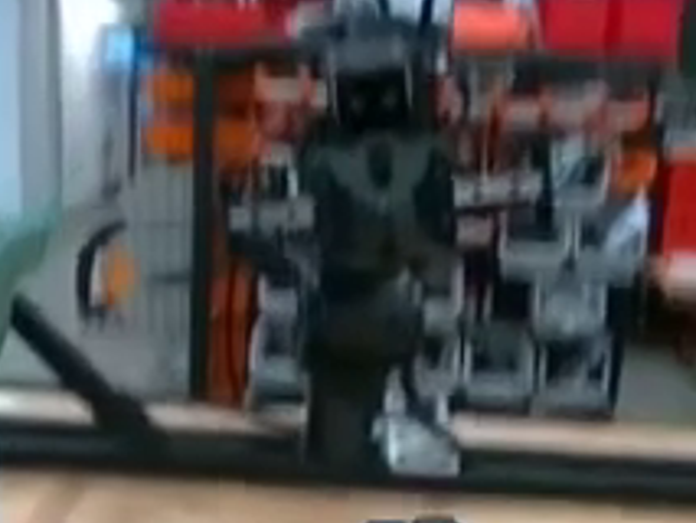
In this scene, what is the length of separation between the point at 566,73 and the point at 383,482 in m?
1.708

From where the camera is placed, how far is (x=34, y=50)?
4.322 m

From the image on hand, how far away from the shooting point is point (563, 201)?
92.60 inches

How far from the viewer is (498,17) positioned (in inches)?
92.41

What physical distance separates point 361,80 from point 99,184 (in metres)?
3.931

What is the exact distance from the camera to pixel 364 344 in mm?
724

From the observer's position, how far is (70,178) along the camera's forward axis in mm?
4392

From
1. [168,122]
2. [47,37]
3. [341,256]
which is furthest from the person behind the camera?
[47,37]

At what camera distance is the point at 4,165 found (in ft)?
14.451

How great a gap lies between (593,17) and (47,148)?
8.880ft

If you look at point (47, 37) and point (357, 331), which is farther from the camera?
point (47, 37)

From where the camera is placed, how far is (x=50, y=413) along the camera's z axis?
0.813 meters

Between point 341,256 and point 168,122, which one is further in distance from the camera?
point 168,122

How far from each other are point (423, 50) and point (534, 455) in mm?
331

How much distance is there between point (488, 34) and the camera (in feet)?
7.654

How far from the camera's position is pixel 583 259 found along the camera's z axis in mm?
2359

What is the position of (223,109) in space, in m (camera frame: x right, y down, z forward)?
(-0.311, -0.369, 2.662)

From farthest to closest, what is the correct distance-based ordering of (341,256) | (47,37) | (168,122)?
1. (47,37)
2. (168,122)
3. (341,256)

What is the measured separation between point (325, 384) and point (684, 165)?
1.884 metres

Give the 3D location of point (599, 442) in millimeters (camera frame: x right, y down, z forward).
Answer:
(196, 143, 827)

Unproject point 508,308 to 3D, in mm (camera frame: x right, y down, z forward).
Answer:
(360, 113, 2425)

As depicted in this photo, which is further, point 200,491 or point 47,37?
point 47,37

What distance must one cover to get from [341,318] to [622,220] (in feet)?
5.705
